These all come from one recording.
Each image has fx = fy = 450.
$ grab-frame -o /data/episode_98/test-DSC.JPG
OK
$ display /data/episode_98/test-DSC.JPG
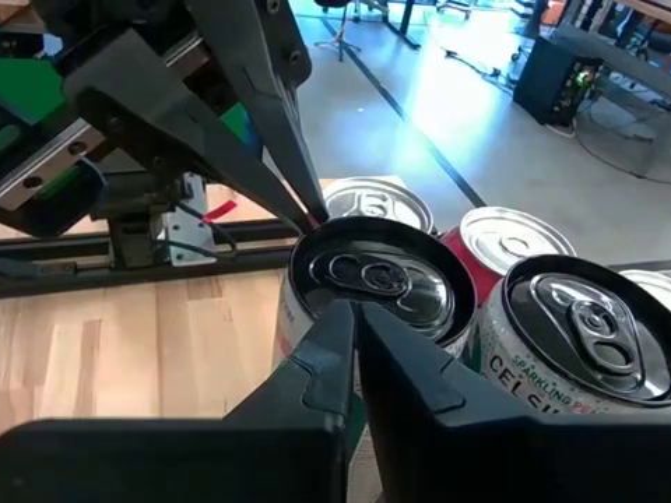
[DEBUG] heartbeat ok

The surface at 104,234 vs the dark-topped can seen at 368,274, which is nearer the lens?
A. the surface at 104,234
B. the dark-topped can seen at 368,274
B

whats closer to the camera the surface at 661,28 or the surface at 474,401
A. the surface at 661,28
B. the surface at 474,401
B

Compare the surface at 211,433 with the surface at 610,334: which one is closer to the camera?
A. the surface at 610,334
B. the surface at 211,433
B

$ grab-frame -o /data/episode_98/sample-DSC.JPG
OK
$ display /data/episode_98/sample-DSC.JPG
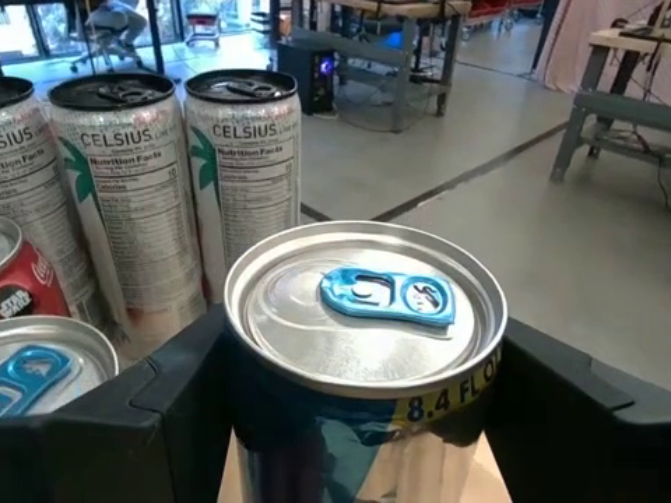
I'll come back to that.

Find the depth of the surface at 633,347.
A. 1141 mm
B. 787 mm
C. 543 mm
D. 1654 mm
D

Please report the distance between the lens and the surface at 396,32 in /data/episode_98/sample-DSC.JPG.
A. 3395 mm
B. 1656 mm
A

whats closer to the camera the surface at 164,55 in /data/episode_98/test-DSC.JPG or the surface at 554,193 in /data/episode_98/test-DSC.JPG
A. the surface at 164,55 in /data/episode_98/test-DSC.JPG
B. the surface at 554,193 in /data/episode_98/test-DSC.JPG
A

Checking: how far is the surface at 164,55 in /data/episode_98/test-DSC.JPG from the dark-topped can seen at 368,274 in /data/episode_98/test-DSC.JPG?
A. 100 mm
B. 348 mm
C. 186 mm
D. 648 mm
A

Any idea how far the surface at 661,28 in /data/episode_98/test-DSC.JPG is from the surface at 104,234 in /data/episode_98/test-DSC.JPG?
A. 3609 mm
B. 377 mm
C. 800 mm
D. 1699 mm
A

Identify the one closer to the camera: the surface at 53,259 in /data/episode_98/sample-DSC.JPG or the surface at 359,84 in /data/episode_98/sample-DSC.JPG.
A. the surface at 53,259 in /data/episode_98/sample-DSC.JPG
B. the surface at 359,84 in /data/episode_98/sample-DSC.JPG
A

